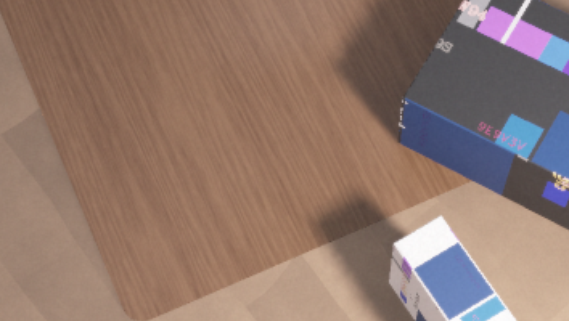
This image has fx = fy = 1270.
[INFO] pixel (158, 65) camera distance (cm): 80.5
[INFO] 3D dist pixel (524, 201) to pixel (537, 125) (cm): 5.8
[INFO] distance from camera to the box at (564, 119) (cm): 71.0
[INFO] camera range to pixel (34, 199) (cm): 77.2
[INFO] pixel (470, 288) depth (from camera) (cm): 66.7
